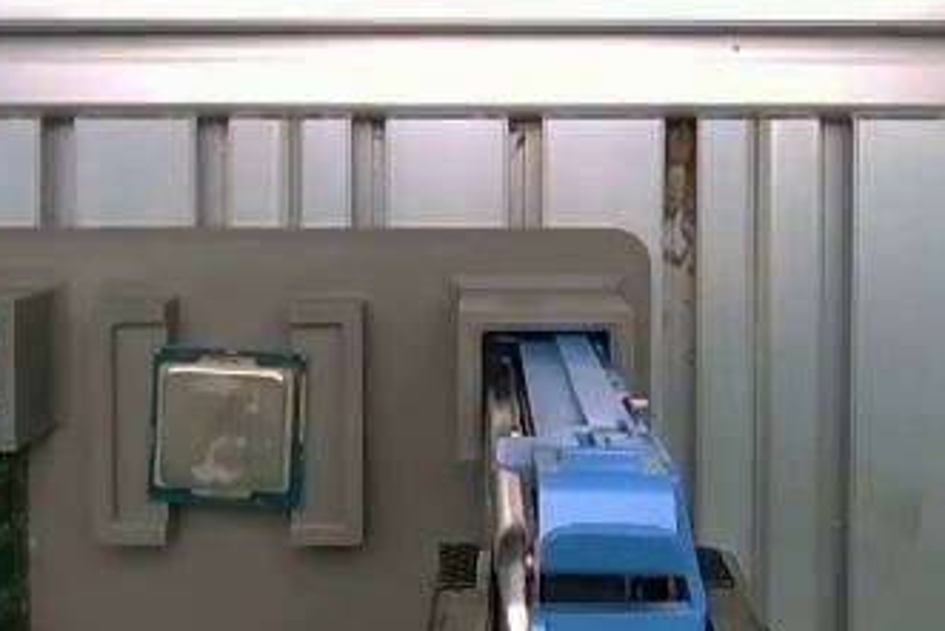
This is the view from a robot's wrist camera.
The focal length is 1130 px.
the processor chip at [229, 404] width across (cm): 3.6
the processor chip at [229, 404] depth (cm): 26.8
